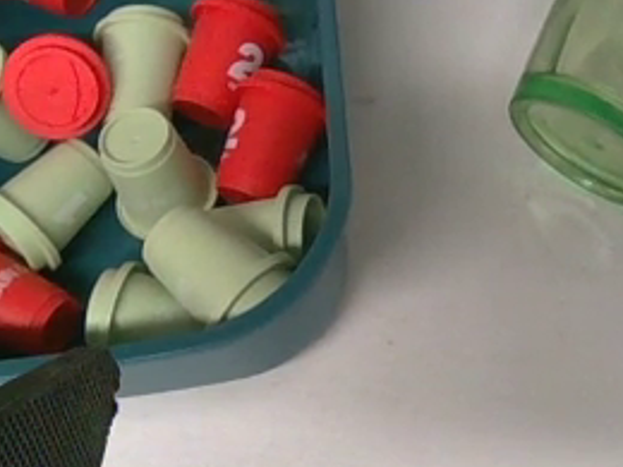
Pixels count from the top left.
Taking depth into account, the spot at pixel 406,319 and the spot at pixel 348,453 are 2 in apart.
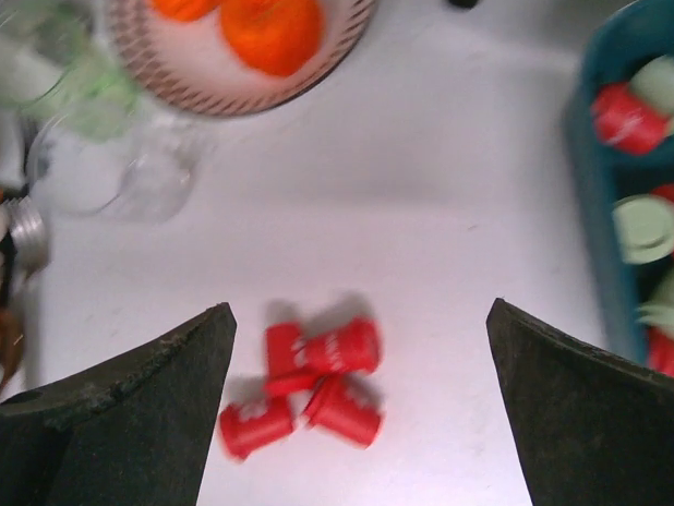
Taking depth into account, the spot at pixel 178,202 and the spot at pixel 273,290 are 4 in apart.
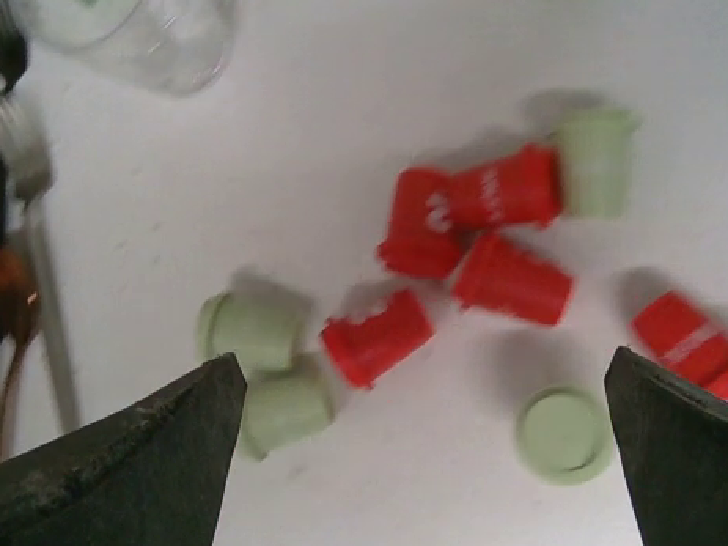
Taking depth into account, the spot at pixel 222,312 and the spot at pixel 63,147 are 6 in apart.
